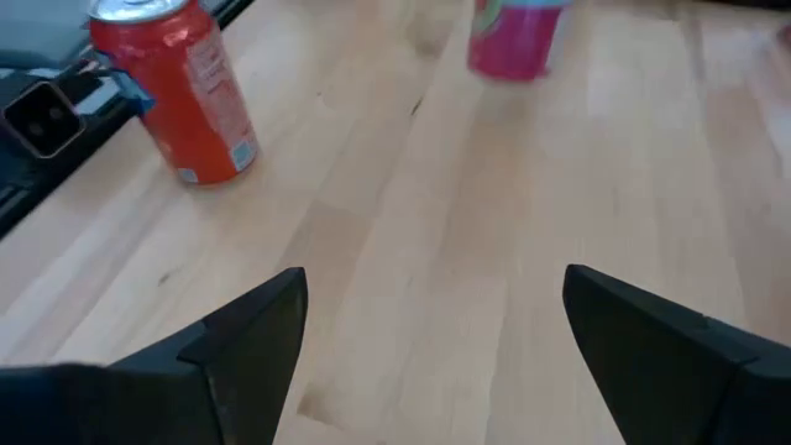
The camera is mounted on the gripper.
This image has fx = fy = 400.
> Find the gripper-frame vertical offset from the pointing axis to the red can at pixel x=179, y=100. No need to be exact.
41mm up
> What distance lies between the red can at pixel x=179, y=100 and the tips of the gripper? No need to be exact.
196mm
